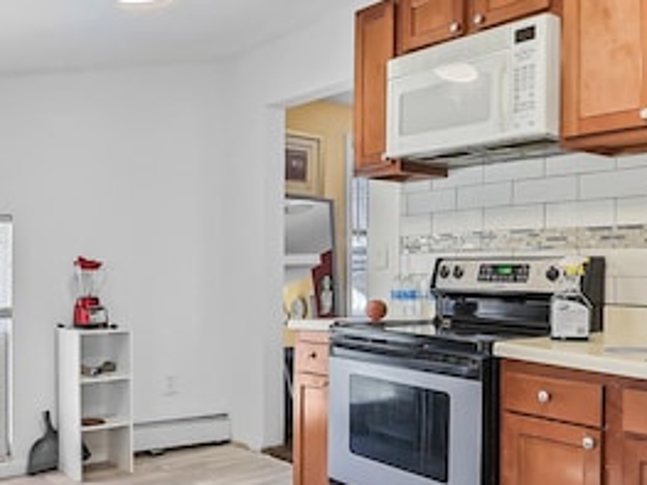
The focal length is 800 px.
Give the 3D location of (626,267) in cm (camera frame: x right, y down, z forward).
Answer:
(105, 9, 280)

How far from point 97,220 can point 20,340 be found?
0.79 metres

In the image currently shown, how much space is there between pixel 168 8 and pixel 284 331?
85.9 inches

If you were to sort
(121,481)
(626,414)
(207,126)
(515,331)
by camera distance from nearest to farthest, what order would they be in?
(626,414), (515,331), (121,481), (207,126)

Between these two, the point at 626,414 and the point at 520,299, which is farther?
the point at 520,299

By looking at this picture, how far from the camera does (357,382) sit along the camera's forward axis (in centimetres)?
292

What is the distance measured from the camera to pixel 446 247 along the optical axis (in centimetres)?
349

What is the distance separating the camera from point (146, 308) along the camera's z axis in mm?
4673

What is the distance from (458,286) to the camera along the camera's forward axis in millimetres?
3199

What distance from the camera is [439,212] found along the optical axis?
3.55 metres

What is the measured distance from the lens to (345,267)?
19.0 feet

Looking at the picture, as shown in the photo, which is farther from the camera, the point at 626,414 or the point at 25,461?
the point at 25,461

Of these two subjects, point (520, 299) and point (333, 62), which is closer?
point (520, 299)

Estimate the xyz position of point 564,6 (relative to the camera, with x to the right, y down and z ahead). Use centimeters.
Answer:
(78, -76, 268)

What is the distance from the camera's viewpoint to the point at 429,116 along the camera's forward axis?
9.87 feet

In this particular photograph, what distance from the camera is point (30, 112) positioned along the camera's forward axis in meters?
4.33

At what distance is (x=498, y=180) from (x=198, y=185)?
2187 millimetres

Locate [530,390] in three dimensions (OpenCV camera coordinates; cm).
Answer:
(61, 44, 234)

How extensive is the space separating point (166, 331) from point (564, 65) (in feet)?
9.54

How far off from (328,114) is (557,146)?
120 inches

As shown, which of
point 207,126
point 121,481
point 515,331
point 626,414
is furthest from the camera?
point 207,126

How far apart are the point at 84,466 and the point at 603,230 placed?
3.01 meters

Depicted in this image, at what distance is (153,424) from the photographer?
4.67 m
